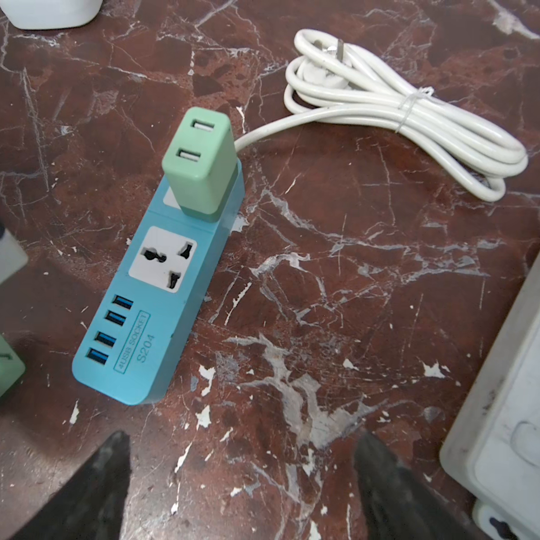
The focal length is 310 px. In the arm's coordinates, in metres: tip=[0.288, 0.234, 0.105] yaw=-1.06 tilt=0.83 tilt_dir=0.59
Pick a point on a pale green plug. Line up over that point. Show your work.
Pale green plug: pixel (200, 160)
Going straight down, the gripper lands at: (250, 420)
Offset right in the picture ≈ -0.018 m
Offset up in the picture ≈ 0.117 m
Picture right, in the arm's axes = (cos(yaw), sin(yaw)) = (cos(-1.06), sin(-1.06)) = (0.489, -0.872)
Picture up, in the arm's axes = (-sin(yaw), cos(yaw)) = (0.872, 0.489)
Move = offset right × picture right + offset up × picture up = -0.018 × (0.489, -0.872) + 0.117 × (0.872, 0.489) = (0.093, 0.073) m
New position = tip + move = (0.288, 0.234) + (0.093, 0.073) = (0.381, 0.307) m
Distance to move = √(0.093² + 0.073²) = 0.118 m
Lined up already (within 0.02 m)? 0.118 ≥ 0.02, so no
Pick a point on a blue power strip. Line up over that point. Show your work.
Blue power strip: pixel (128, 355)
Going straight down, the gripper lands at: (250, 420)
Offset right in the picture ≈ -0.066 m
Offset up in the picture ≈ 0.034 m
Picture right, in the arm's axes = (cos(yaw), sin(yaw)) = (cos(-1.06), sin(-1.06)) = (0.489, -0.872)
Picture up, in the arm's axes = (-sin(yaw), cos(yaw)) = (0.872, 0.489)
Move = offset right × picture right + offset up × picture up = -0.066 × (0.489, -0.872) + 0.034 × (0.872, 0.489) = (-0.003, 0.074) m
New position = tip + move = (0.288, 0.234) + (-0.003, 0.074) = (0.285, 0.308) m
Distance to move = √((-0.003)² + 0.074²) = 0.074 m
Lined up already (within 0.02 m)? 0.074 ≥ 0.02, so no
